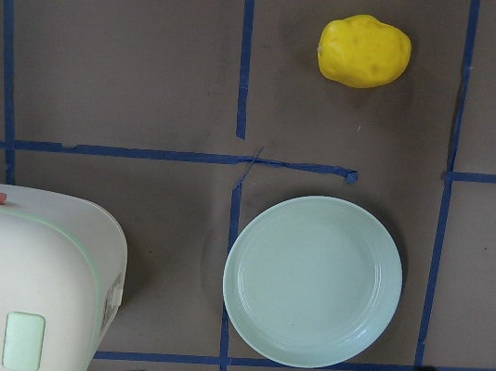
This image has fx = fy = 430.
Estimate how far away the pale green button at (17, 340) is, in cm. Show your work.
Actual size: about 2.6 cm
Edge pixels: (4, 339), (42, 344)
Size in the image = sqrt((42 - 4)^2 + (344 - 339)^2) = 38 px
Depth = focal length * actual size / size in the image = 430 * 2.6 / 38 = 29.4 cm
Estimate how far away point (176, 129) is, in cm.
46.3
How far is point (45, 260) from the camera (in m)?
0.304
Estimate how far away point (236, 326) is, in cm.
48.2
